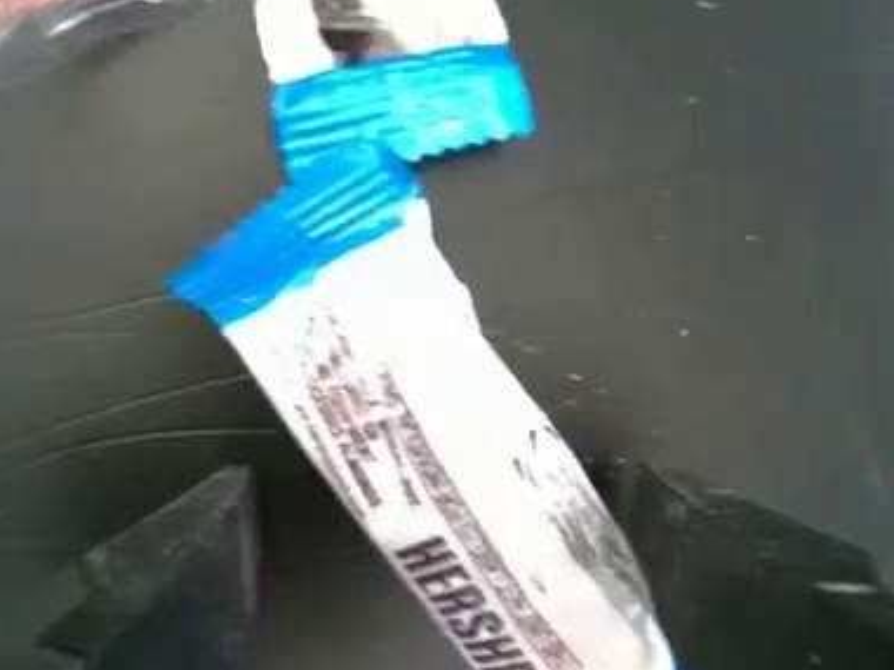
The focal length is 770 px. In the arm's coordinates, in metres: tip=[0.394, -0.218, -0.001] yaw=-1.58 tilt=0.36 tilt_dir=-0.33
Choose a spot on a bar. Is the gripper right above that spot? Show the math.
Bar: at (438, 537)
Where the gripper would land: (439, 509)
Gap right in the picture ≈ -0.002 m
Gap up in the picture ≈ -0.002 m
Picture right, in the arm's axes = (cos(yaw), sin(yaw)) = (cos(-1.58), sin(-1.58)) = (-0.009, -1.000)
Picture up, in the arm's axes = (-sin(yaw), cos(yaw)) = (1.000, -0.009)
Move = gap right × picture right + gap up × picture up = -0.002 × (-0.009, -1.000) + (-0.002) × (1.000, -0.009) = (-0.002, 0.002) m
Target = tip + move = (0.394, -0.218) + (-0.002, 0.002) = (0.392, -0.216) m
Length of the move = √((-0.002)² + 0.002²) = 0.003 m
Lined up (within 0.02 m)? 0.003 < 0.02, so yes
